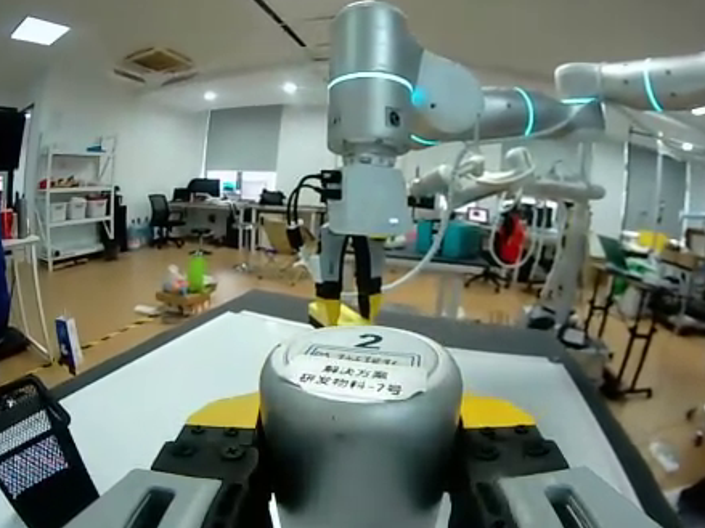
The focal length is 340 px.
Q1. Camera distance of the spot at column 383, row 427? Report lengths in m.
A1. 0.07 meters

Q2. Camera distance of the spot at column 246, row 124? Report lengths in m.
A2. 5.20 meters

Q3. Camera distance of the spot at column 489, row 291? Report lengths in m.
A3. 3.85 meters

Q4. Camera distance of the spot at column 532, row 76? Report lengths in m.
A4. 3.11 meters

Q5. Camera distance of the spot at column 471, row 278? Report lengths in m.
A5. 4.34 meters

Q6. Camera distance of the spot at column 395, row 214? Report lengths in m.
A6. 0.36 meters

Q7. Camera distance of the spot at column 201, row 145? Report lengths in m.
A7. 5.53 meters

Q8. Now find how far the spot at column 395, row 214 is from the spot at column 201, row 145. Report lengths in m.
A8. 6.26 meters

